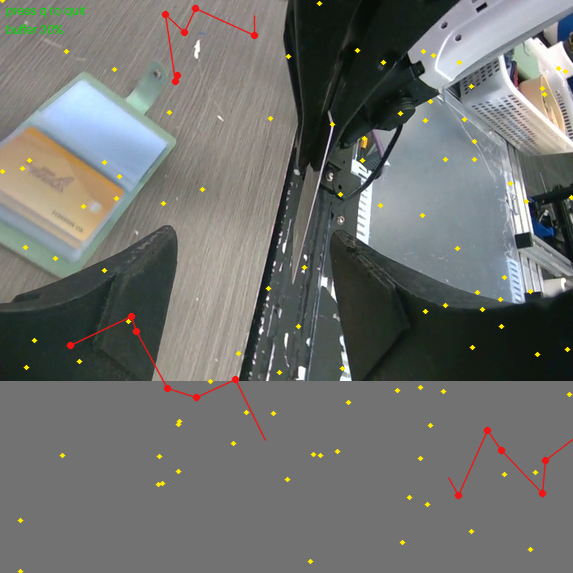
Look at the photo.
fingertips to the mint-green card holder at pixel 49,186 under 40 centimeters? yep
